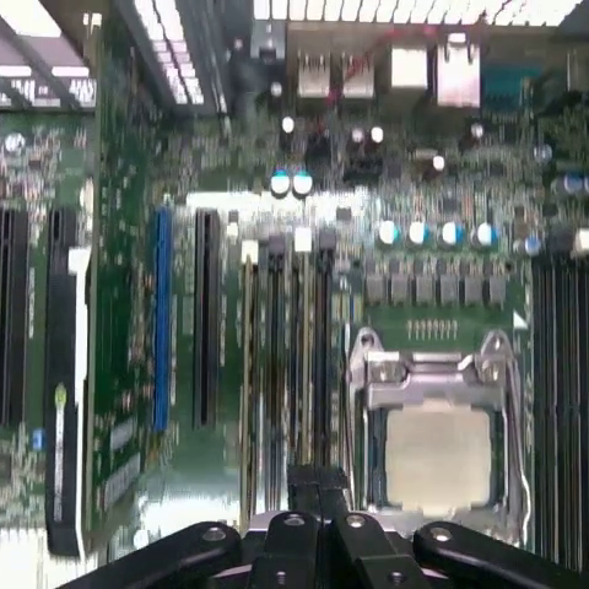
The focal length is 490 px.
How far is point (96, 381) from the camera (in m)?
0.14
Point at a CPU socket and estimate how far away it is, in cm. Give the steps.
Pixel: (435, 420)
Edge pixels: (350, 433), (523, 437)
Apparent size = sqrt((523 - 350)**2 + (437 - 433)**2) = 173 px
Physical size ~ 7.2 cm
Depth = focal length * physical size / apparent size = 490 * 7.2 / 173 = 20.4 cm
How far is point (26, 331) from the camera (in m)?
0.20
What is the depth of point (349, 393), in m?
0.20
